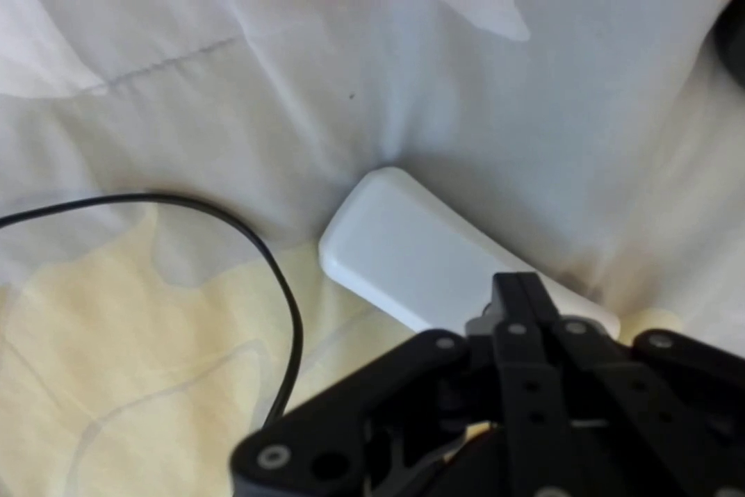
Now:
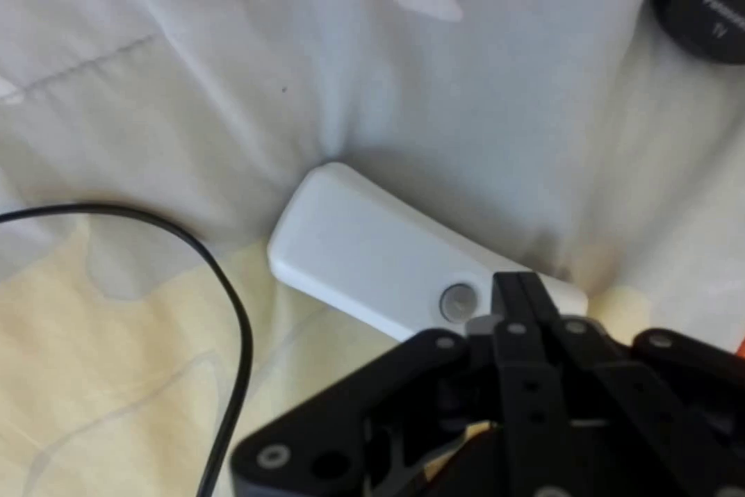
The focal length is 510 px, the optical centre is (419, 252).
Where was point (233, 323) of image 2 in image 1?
[284, 316]
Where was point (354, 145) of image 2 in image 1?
[412, 151]
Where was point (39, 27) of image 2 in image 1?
[131, 24]
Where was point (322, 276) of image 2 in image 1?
[373, 279]
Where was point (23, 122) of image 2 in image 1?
[106, 113]
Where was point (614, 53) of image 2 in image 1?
[673, 83]
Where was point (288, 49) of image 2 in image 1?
[360, 59]
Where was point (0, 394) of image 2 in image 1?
[61, 365]
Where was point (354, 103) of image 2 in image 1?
[416, 114]
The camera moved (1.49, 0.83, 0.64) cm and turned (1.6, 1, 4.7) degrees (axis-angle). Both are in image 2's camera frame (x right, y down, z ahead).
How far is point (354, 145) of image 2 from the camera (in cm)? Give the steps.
Same point in image 1: (412, 151)
Lens distortion: small
Without the rotation = (412, 151) rotated by (-1.6, -1, -4.7) degrees = (396, 167)
Parallax in x = 396 - 354 = 42 px
Pixels from centre = 396 - 419 = -23 px
Depth = (focal length * move right - pixels from centre * move ahead) / parallax = (510 * 1.49 - (-23) * 0.64) / 42 = (759.9 - (-14.72)) / 42 = 774.62 / 42 = 18.4 cm
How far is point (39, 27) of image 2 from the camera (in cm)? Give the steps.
Same point in image 1: (131, 24)
Lens distortion: small
Without the rotation = (131, 24) rotated by (-1.6, -1, -4.7) degrees = (105, 63)
Parallax in x = 105 - 39 = 66 px
Pixels from centre = 105 - 419 = -314 px
Depth = (focal length * move right - pixels from centre * move ahead) / parallax = (510 * 1.49 - (-314) * 0.64) / 66 = (759.9 - (-200.96)) / 66 = 960.86 / 66 = 14.6 cm
